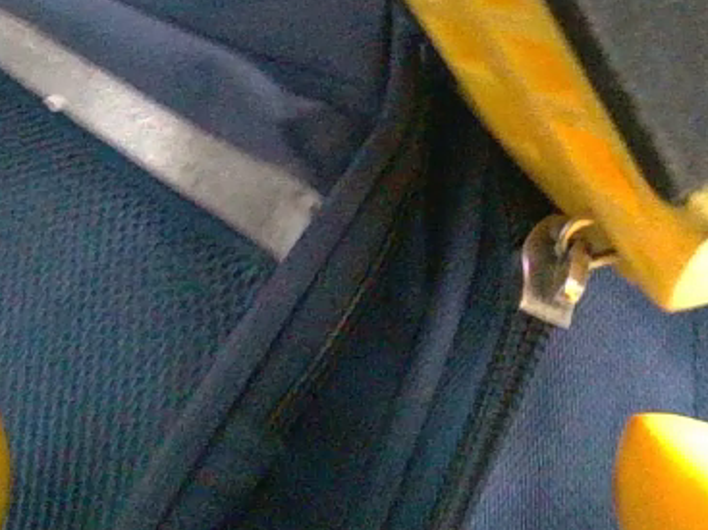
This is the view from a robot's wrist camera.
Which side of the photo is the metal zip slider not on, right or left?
left

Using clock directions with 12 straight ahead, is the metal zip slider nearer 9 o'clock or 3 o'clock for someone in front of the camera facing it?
9 o'clock

